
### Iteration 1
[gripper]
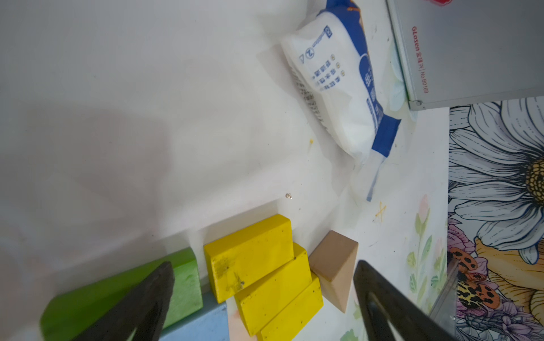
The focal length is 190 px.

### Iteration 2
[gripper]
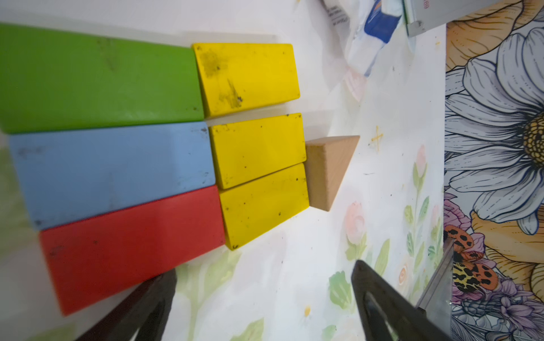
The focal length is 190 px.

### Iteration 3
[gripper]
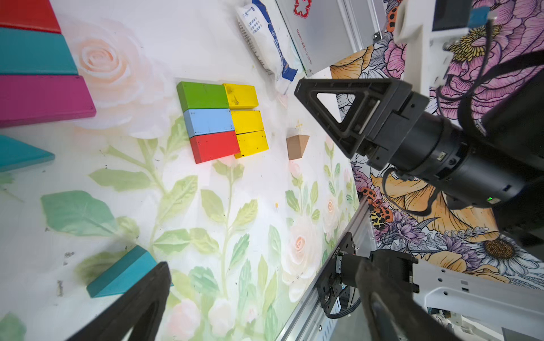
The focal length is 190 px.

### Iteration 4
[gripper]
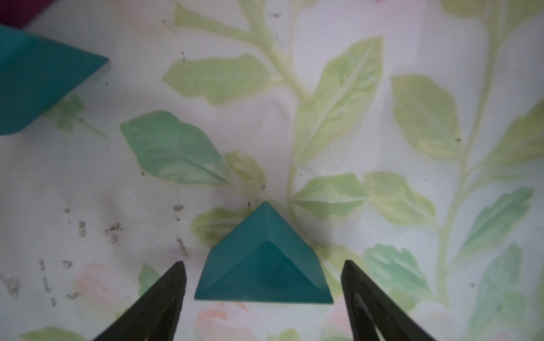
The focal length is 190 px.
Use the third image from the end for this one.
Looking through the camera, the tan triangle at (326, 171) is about 11.9 centimetres away.

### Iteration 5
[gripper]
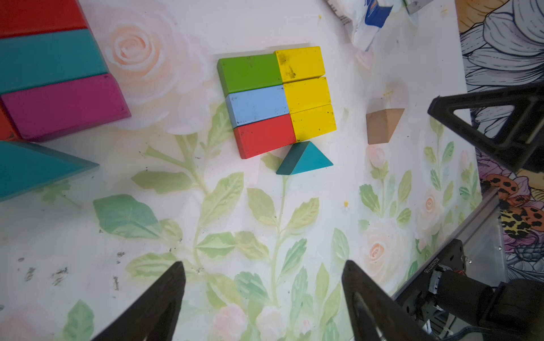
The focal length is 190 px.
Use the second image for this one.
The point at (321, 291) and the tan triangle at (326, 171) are 11.6 centimetres apart.
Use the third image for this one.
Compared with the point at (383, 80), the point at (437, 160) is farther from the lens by 2.4 centimetres.
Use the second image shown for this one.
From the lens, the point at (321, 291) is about 17.1 centimetres away.
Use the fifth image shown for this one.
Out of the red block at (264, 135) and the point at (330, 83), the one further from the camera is the point at (330, 83).
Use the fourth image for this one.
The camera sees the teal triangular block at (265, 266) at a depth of 7.2 centimetres.
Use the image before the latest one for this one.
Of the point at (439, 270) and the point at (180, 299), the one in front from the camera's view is the point at (180, 299).
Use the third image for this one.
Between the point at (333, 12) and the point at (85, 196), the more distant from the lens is the point at (333, 12).
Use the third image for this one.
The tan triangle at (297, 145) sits 35.7 centimetres from the camera.
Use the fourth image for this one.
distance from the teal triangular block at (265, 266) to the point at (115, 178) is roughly 8.3 centimetres
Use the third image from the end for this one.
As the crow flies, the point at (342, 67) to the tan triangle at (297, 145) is 42.6 centimetres.
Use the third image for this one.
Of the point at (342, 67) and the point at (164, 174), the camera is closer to the point at (164, 174).
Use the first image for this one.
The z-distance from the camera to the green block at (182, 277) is 10.5 centimetres.
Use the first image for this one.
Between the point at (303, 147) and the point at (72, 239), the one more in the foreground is the point at (72, 239).
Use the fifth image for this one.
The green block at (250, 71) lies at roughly 18.7 centimetres from the camera.
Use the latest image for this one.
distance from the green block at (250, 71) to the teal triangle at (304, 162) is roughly 9.8 centimetres
